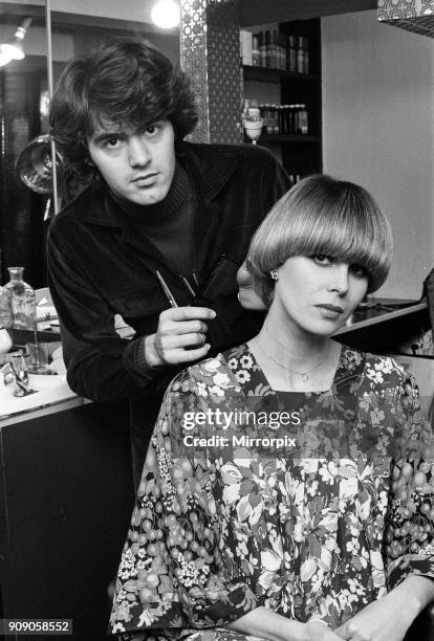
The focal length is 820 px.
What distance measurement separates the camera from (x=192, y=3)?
2.75m

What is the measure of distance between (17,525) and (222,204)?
943mm

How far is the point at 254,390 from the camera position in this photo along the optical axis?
1.55 metres

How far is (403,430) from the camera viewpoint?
1.52 m

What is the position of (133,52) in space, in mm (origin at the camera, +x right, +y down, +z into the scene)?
(-184, -591, 1812)

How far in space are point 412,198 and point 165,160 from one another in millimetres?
4888

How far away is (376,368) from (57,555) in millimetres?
1061

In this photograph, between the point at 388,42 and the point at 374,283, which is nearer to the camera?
the point at 374,283

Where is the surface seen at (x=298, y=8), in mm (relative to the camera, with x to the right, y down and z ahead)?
(287, -1101, 2896)

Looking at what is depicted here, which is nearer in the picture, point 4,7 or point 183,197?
point 183,197

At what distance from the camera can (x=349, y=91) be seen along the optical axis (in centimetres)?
653

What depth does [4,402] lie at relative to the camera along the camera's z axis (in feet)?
6.84

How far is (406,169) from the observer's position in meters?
6.36

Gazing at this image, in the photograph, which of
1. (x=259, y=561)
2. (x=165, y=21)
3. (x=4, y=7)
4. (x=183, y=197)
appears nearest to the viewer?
(x=259, y=561)

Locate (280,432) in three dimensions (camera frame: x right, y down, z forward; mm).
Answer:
(119, 209, 1538)

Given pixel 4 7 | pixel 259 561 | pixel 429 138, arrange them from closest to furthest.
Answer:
pixel 259 561 → pixel 4 7 → pixel 429 138

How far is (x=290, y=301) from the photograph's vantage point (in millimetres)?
1473

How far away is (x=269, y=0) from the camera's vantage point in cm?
287

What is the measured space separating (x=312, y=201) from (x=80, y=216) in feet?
2.19

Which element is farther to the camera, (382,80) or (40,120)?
(382,80)

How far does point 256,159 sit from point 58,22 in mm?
3007

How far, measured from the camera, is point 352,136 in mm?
6566

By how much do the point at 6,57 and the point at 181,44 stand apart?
2.63 metres
